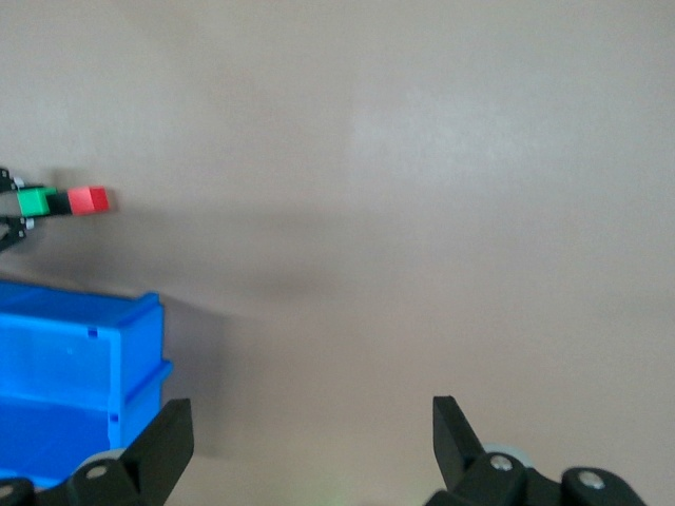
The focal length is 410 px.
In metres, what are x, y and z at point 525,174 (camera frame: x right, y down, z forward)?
(0.260, -0.113, 0.569)

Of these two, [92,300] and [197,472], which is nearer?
[92,300]

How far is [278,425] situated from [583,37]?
727mm

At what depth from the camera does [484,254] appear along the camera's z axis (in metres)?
0.597

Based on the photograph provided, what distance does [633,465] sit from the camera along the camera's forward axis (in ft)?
2.108

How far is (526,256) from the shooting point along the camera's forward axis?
59.2 centimetres

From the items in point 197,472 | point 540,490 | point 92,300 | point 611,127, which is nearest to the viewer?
point 540,490

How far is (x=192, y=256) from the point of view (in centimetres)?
63.7

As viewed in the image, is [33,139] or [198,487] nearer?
[33,139]

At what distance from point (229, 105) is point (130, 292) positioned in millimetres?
338

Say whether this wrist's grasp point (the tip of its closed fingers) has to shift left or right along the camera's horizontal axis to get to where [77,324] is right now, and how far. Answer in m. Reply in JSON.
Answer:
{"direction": "left", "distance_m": 0.316}

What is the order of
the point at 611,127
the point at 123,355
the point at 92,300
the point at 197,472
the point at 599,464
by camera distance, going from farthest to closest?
the point at 197,472
the point at 599,464
the point at 92,300
the point at 611,127
the point at 123,355

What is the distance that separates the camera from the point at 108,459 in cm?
11.6

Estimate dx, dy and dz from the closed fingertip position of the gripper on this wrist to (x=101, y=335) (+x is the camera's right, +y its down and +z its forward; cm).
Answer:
(-28.2, 4.0, 33.4)

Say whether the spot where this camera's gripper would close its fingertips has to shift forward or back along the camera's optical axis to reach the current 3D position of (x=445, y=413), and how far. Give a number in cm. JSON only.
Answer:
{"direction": "back", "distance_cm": 3.2}

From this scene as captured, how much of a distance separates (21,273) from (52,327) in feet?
0.788

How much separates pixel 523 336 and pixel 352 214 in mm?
319

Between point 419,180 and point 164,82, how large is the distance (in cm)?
39.5

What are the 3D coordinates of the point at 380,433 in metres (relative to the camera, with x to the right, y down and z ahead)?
(0.066, 0.295, 0.670)

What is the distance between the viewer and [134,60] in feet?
1.915

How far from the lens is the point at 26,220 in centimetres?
61.4

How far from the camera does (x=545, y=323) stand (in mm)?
609

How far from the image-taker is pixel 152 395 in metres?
0.637

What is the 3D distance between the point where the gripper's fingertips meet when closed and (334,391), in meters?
0.524

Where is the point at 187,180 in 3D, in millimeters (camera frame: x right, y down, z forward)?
(-230, -111, 613)

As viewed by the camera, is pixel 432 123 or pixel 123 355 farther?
pixel 432 123

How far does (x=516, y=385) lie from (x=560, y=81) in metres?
0.446
